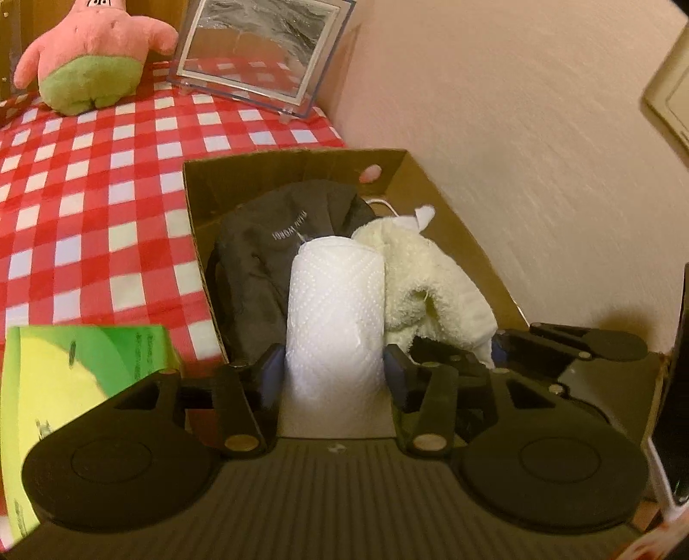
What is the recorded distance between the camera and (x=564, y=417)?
5.6 cm

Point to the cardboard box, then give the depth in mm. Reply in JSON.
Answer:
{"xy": [266, 161], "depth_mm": 241}

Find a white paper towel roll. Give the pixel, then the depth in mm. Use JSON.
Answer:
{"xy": [336, 309], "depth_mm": 142}

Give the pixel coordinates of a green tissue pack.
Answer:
[64,387]

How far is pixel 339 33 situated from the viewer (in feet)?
1.025

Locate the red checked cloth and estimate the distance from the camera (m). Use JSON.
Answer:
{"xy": [86, 193], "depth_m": 0.236}

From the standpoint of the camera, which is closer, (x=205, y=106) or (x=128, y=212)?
(x=128, y=212)

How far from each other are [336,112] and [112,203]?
0.317m

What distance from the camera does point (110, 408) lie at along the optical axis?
0.060 metres

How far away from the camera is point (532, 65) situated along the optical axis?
171 mm

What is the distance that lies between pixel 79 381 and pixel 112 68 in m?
0.378

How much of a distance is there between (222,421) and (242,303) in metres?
0.122

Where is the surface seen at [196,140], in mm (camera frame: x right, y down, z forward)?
(-158, -150, 317)

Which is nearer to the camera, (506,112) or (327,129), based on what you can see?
(506,112)

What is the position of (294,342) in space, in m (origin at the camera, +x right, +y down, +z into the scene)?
(-0.019, 0.031, 0.141)

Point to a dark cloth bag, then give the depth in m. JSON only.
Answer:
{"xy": [263, 241], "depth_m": 0.204}

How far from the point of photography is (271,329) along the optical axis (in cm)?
17.5

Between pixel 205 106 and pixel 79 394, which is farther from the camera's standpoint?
pixel 205 106

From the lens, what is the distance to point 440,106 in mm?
264

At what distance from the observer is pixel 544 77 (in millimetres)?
166

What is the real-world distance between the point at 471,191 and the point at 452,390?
22.3 centimetres

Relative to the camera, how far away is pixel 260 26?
310mm
